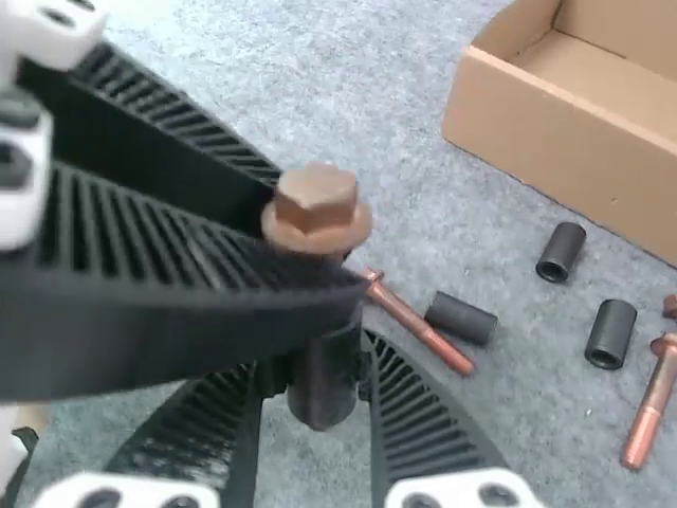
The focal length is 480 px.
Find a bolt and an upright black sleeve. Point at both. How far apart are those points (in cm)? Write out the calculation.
Bolt: pixel (315, 207), depth ≈ 7.4 cm
Upright black sleeve: pixel (323, 370), depth ≈ 11.5 cm
Offset in the image plane ≈ 3.5 cm
Depth offset = 11.5 - 7.4 = 4.1 cm
Straight-line distance = sqrt(offset in the image plane^2 + depth offset^2) = sqrt(3.5^2 + 4.1^2) = 5.4 cm
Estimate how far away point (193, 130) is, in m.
0.10
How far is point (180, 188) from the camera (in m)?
0.09
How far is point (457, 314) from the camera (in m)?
0.24
